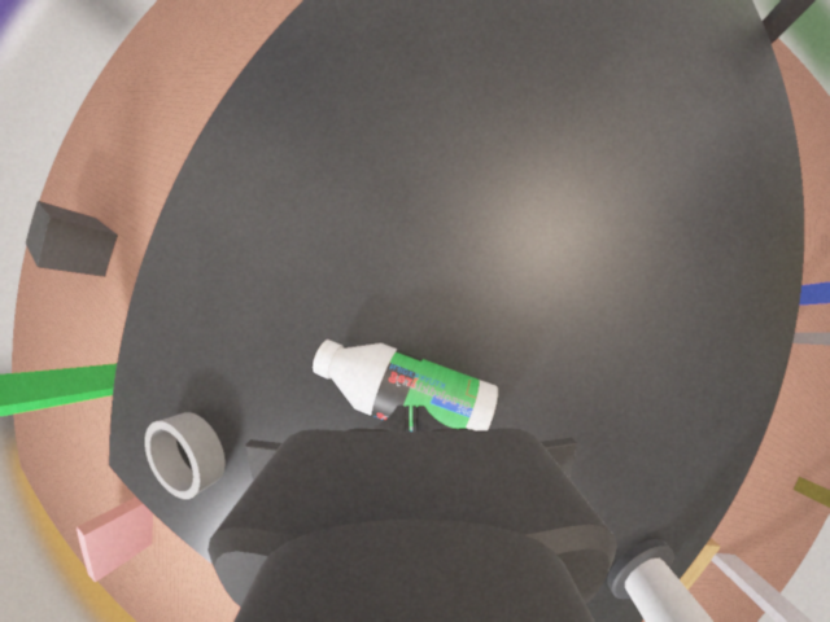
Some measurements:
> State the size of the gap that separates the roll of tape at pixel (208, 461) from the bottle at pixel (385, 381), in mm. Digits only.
172
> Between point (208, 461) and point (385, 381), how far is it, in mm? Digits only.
235
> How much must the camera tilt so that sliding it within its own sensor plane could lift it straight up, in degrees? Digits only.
84
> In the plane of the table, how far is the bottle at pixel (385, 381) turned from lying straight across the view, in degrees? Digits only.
20
